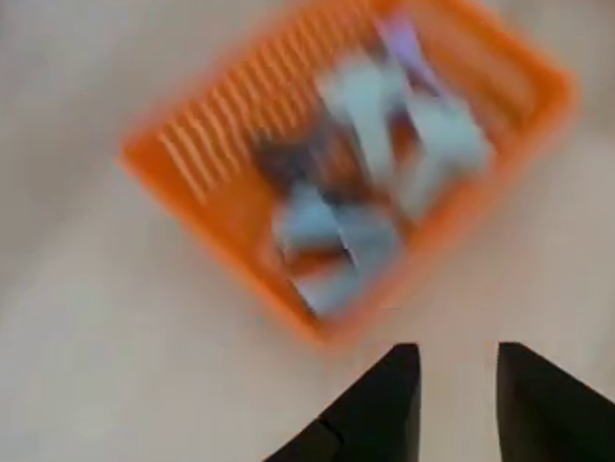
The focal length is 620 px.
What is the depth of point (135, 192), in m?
0.28
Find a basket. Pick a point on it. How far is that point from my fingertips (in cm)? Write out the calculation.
Where the fingertips would meet: pixel (455, 370), depth ≈ 11.0 cm
Basket: pixel (188, 154), depth ≈ 25.5 cm
Ahead = object depth - fingertip depth = 25.5 - 11.0 = 14.5 cm
Right of the fingertips ≈ -9.7 cm
Down from the fingertips ≈ -6.4 cm
Straight-line distance = sqrt(ahead^2 + right^2 + down^2) = sqrt(14.5^2 + (-9.7)^2 + (-6.4)^2) = 18.6 cm
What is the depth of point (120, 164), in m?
0.29
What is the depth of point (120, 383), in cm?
25.5
